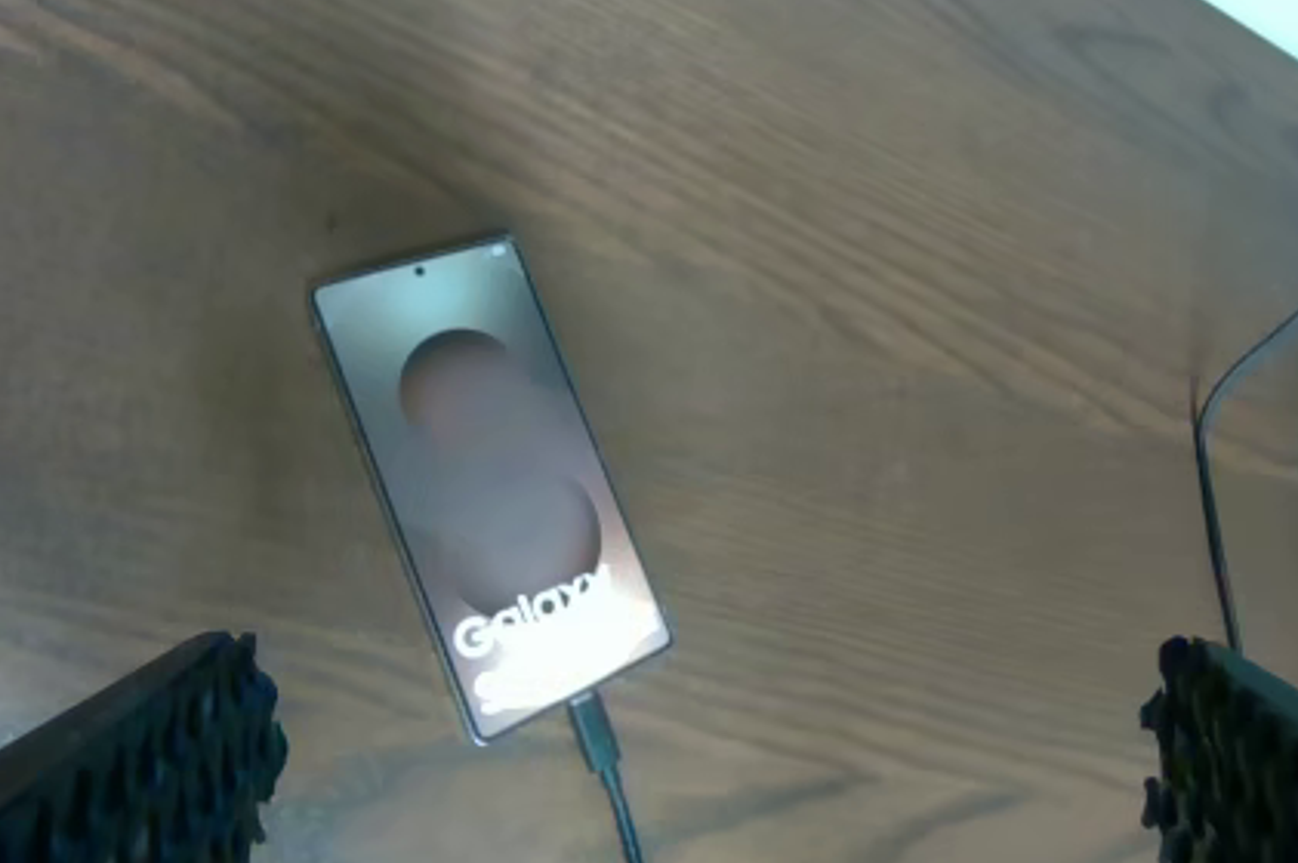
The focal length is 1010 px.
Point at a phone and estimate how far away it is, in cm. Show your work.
Location: (491, 479)
Edges: (403, 262), (575, 695)
Apparent span = √((575 - 403)² + (695 - 262)²) = 466 px
Actual span ≈ 16.0 cm
Distance from the camera = focal length × actual span / apparent span = 1010 × 16.0 / 466 = 34.7 cm
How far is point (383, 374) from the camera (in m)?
0.337
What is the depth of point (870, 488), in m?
0.433
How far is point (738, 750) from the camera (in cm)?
36.8
